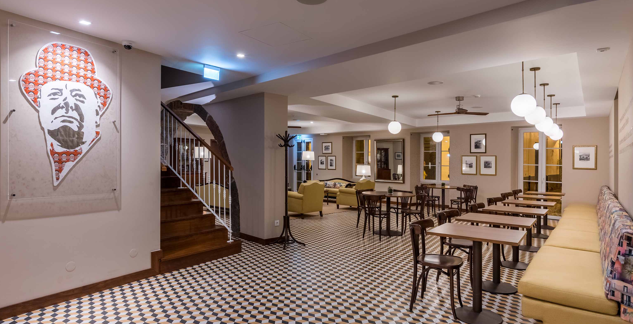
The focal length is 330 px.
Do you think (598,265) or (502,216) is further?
(502,216)

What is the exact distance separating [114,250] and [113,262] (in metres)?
0.12

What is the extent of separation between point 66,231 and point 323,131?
30.3 feet

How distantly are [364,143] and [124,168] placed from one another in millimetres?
9358

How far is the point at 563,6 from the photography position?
241cm

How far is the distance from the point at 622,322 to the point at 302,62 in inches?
152

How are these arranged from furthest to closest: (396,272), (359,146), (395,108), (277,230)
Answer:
1. (359,146)
2. (395,108)
3. (277,230)
4. (396,272)

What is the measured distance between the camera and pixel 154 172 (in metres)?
4.01

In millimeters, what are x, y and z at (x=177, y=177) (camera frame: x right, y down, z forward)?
(-2262, 252, 5456)

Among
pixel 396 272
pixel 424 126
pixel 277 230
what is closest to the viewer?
pixel 396 272

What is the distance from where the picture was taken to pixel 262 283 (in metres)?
3.82

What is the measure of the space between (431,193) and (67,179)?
28.9 ft

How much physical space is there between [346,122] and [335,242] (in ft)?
20.3

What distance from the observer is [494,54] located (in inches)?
138

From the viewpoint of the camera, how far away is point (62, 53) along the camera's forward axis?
10.7 ft

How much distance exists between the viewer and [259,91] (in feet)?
17.9

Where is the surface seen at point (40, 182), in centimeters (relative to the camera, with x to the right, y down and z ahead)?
(-260, 19, 315)

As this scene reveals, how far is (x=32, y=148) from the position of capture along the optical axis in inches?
122

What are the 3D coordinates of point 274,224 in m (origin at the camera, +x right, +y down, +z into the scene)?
(-0.72, 1.05, 5.67)

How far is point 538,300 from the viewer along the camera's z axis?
2626 mm

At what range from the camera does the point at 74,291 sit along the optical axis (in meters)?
3.33

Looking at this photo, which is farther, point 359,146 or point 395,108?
point 359,146
